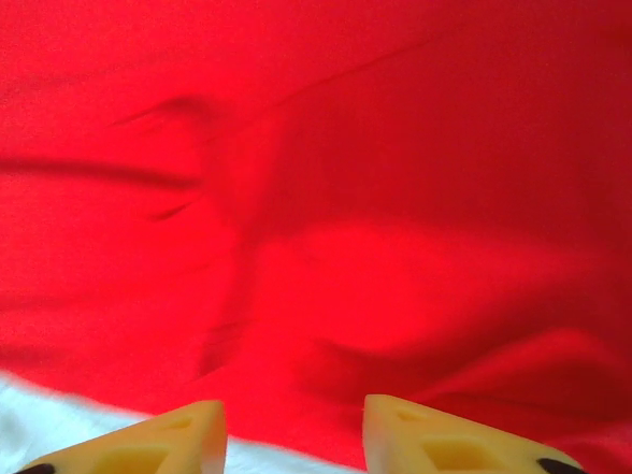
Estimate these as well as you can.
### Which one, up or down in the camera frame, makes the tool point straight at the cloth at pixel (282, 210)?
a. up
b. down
a

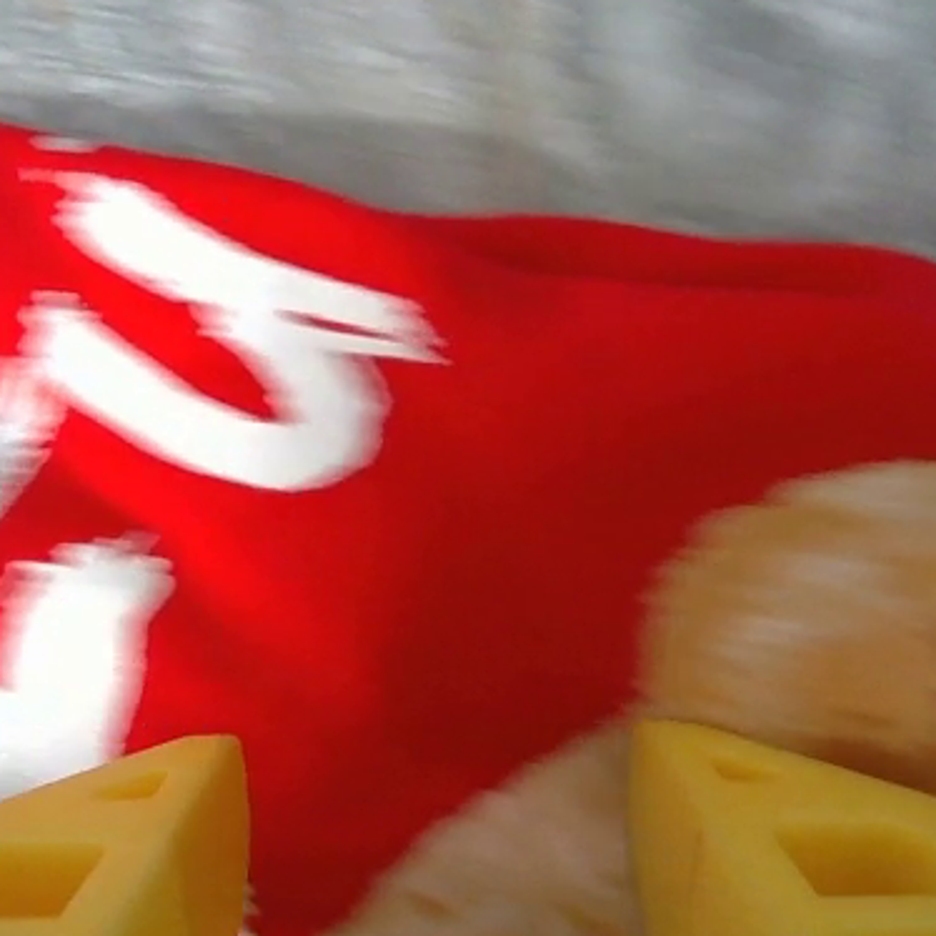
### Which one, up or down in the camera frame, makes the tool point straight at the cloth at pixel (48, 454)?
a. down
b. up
b

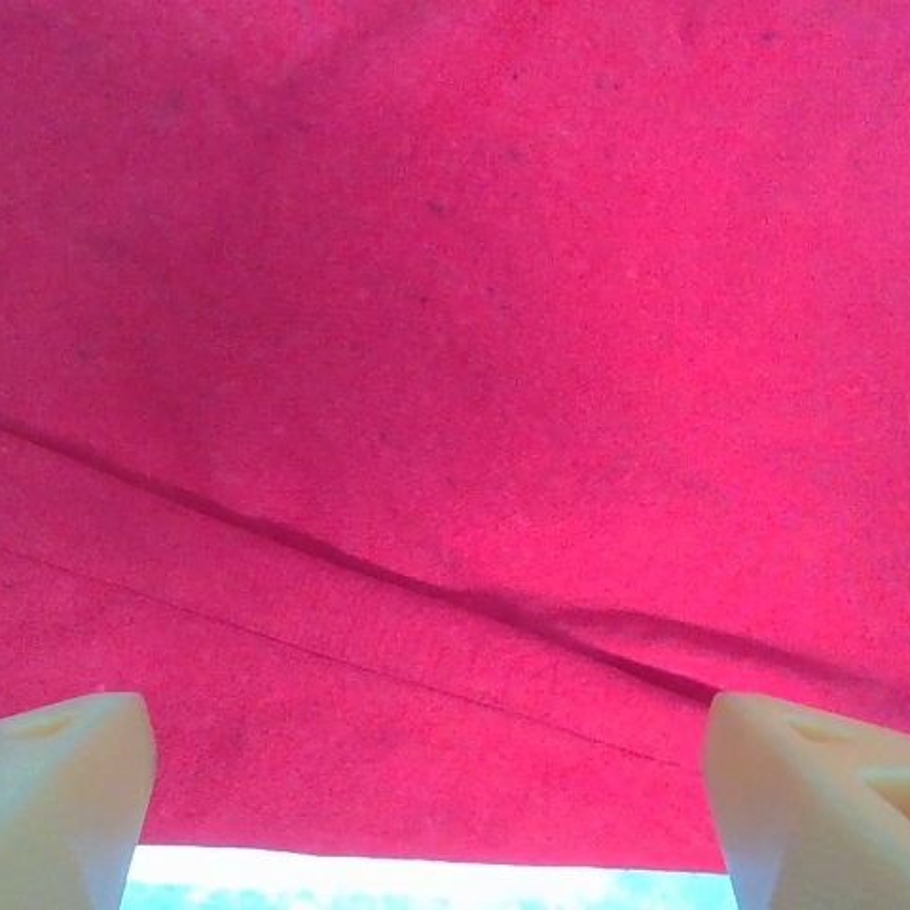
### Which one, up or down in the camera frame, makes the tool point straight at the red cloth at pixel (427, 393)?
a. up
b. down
a

